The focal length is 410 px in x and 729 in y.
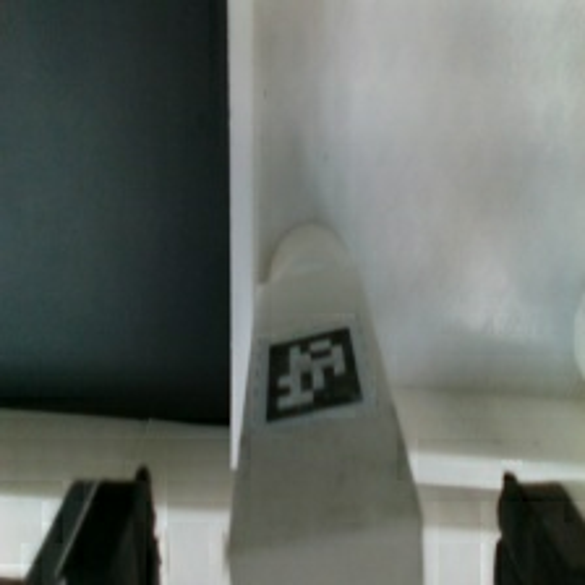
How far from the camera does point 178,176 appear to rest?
0.466 ft

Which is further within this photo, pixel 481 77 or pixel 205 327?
pixel 205 327

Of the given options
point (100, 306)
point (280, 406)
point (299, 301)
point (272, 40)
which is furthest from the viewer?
point (100, 306)

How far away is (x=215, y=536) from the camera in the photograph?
14.3 cm

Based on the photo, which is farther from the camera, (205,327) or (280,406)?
(205,327)

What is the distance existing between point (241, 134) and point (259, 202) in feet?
0.101

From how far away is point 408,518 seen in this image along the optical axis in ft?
0.208

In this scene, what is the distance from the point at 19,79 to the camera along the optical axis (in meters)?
0.136

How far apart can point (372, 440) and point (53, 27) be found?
4.92 inches

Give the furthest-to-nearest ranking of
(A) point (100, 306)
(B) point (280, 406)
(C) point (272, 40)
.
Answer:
(A) point (100, 306) → (C) point (272, 40) → (B) point (280, 406)

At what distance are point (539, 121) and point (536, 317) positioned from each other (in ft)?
0.131

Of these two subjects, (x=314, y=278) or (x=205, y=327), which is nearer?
(x=314, y=278)

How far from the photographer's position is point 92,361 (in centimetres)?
15.7

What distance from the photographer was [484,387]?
155 millimetres

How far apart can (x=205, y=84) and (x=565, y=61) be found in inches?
4.57

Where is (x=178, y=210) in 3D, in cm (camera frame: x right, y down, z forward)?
(-4.1, -1.5, 14.5)

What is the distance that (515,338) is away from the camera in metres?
0.151

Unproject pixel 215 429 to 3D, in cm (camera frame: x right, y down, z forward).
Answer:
(-3.2, 3.1, 16.2)

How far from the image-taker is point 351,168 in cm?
13.9

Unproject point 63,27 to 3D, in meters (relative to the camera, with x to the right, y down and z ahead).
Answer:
(-0.074, -0.047, 0.132)

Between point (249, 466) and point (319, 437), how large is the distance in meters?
0.013

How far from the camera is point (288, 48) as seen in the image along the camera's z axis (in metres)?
0.130
